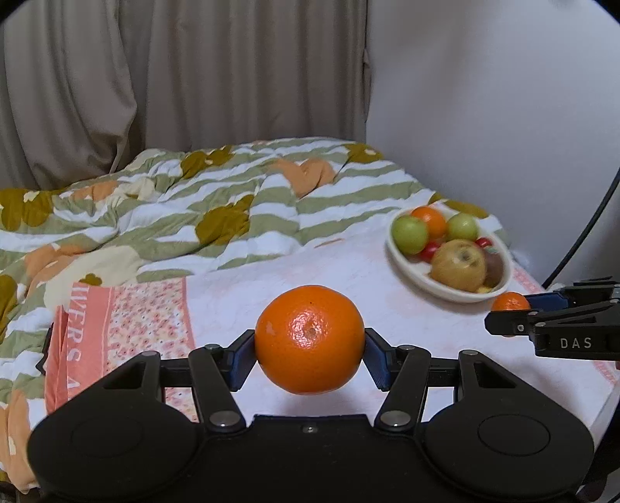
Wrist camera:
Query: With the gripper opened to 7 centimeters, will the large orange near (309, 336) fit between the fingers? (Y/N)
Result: Y
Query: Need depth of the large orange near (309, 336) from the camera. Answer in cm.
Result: Looks like 12.4 centimeters.
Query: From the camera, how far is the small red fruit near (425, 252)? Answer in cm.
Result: Looks like 37.2 centimeters.
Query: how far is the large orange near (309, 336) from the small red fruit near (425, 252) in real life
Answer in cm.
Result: Looks like 29.9 centimeters.
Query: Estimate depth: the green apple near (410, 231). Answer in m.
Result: The depth is 0.354 meters.
